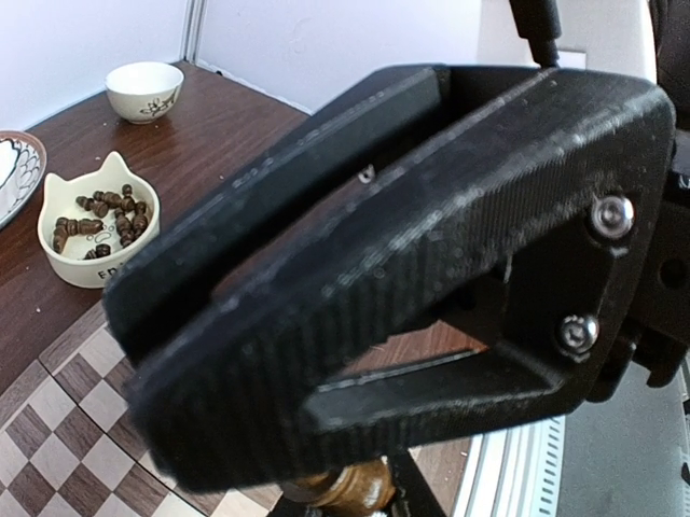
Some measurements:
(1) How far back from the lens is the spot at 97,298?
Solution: ~27.3 centimetres.
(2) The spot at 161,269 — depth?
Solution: ~4.5 centimetres.
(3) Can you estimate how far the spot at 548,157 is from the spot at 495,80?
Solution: ~4.1 centimetres.
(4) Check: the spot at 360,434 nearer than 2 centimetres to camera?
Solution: No.
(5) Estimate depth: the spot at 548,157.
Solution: ~3.4 centimetres.
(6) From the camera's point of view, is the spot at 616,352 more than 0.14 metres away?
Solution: No.
